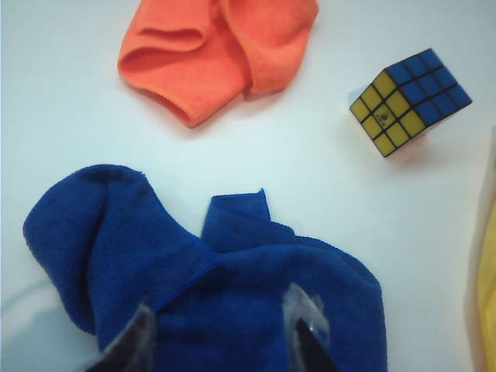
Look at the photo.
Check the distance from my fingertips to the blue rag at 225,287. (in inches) approx. 5.2 in
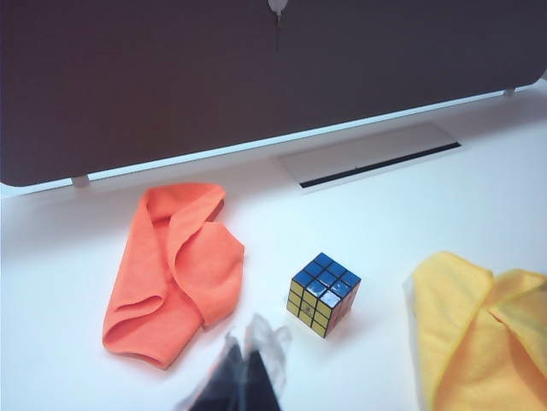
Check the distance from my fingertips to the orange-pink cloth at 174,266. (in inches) approx. 14.5 in
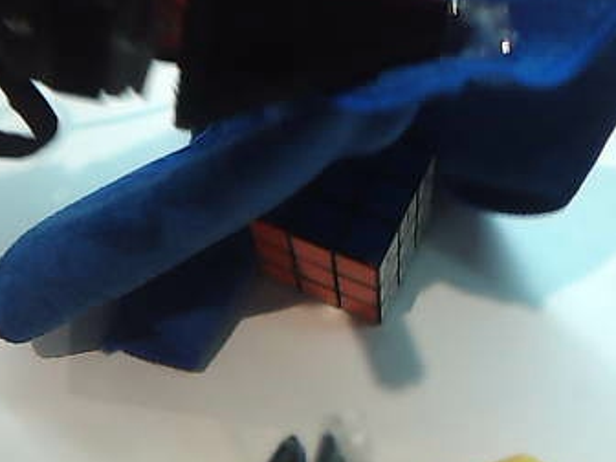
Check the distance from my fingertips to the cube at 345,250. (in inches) approx. 8.6 in
